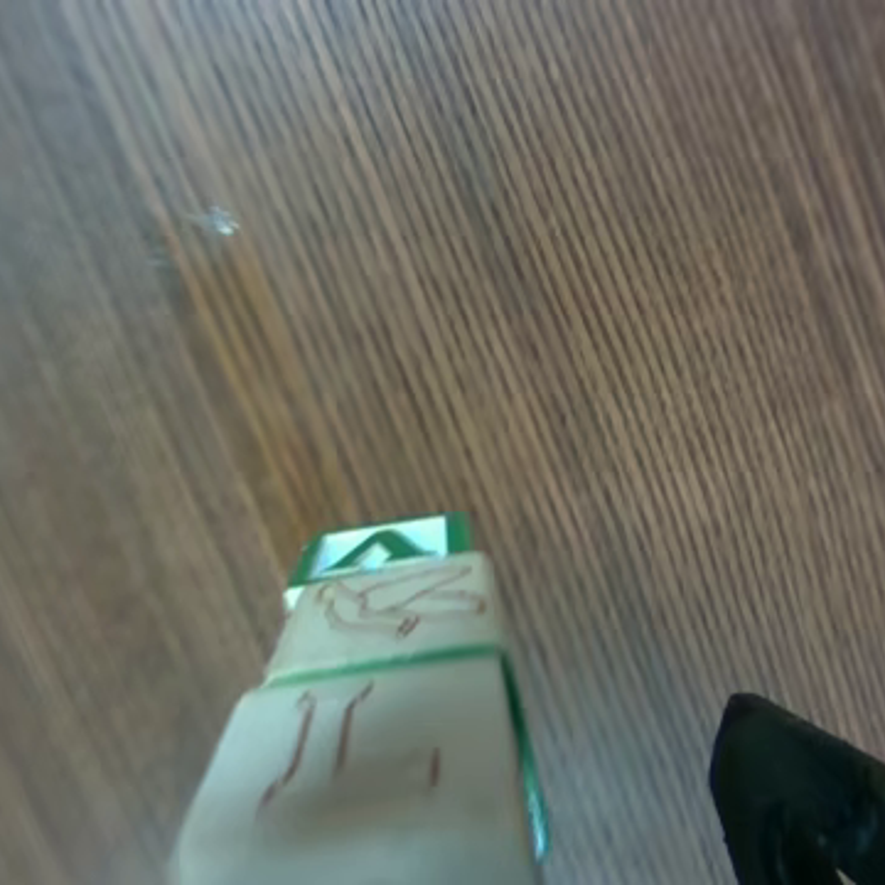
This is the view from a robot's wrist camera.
How far must the arm move sideways so the gripper is aligned with the cube at <362, 787>?
Close to 0.003 m to the right.
From where this photo was taken, how far away is the cube at <362, 787>?
The depth is 0.074 m.
